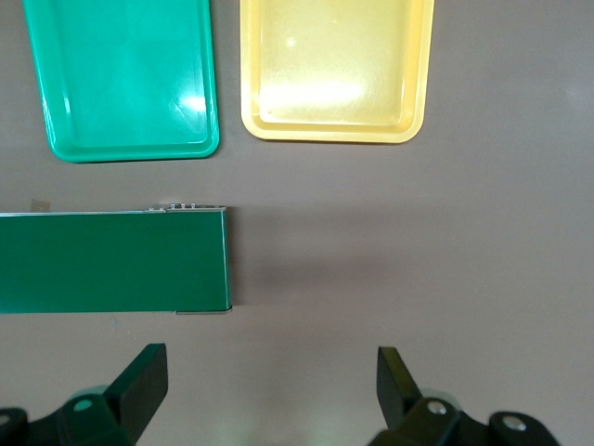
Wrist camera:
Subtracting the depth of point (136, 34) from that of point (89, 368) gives 11.0 cm.
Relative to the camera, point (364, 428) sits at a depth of 65.5 cm.
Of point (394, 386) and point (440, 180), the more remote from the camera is point (440, 180).
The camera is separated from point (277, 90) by 53.3 cm.
